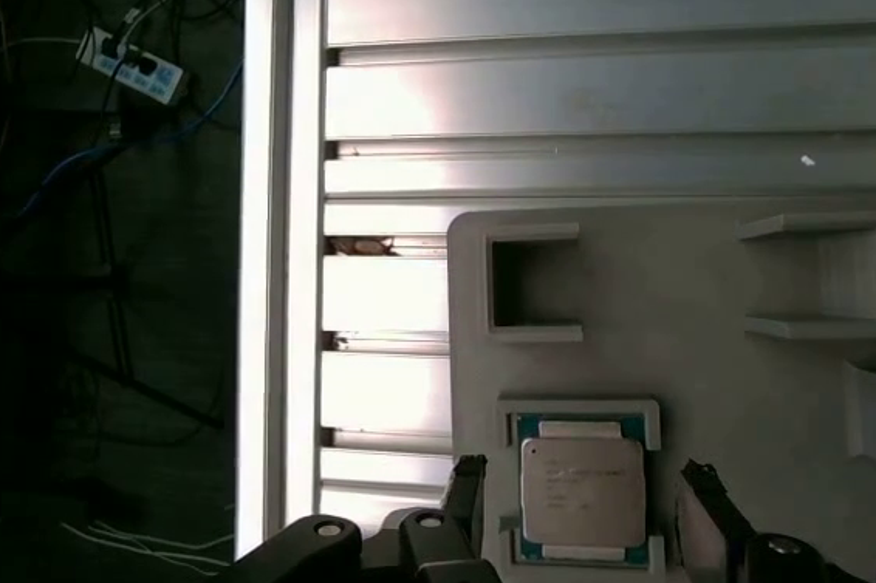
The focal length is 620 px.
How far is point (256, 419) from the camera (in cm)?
24.9
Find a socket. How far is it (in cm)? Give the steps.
Location: (160, 81)
Endpoints: (124, 85), (140, 52)
Span in the image = √((140 - 124)² + (85 - 52)²) = 37 px
True span ≈ 6.9 cm
Depth = focal length · true span / span in the image = 620 · 6.9 / 37 = 115.6 cm
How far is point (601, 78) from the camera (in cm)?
23.2
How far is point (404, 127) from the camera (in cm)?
24.7
